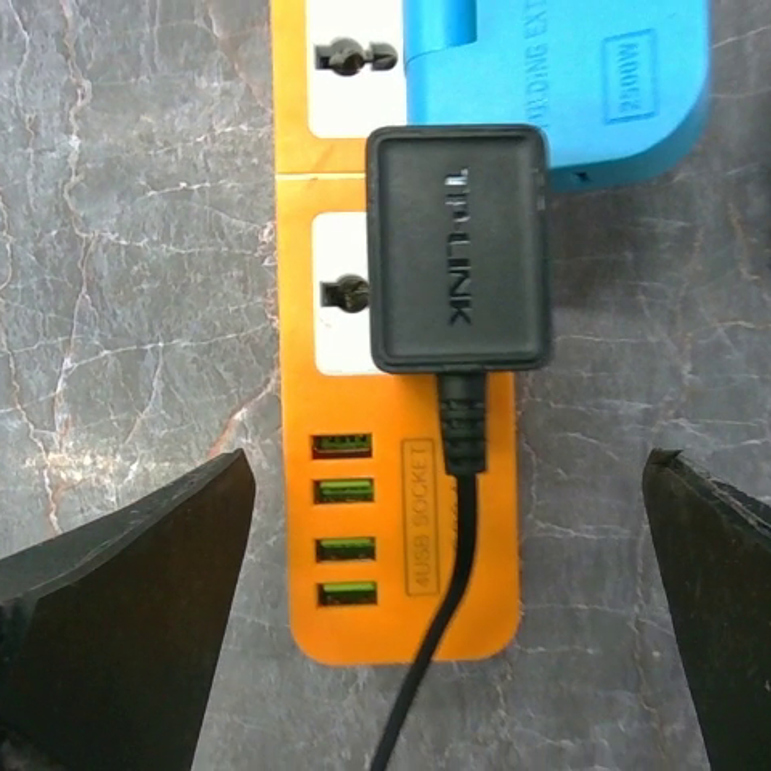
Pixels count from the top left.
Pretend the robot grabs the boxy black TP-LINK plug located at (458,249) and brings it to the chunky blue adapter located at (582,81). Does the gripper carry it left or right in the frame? right
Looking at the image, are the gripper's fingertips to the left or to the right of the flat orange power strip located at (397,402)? right
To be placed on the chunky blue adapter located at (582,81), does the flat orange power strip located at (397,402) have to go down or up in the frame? up
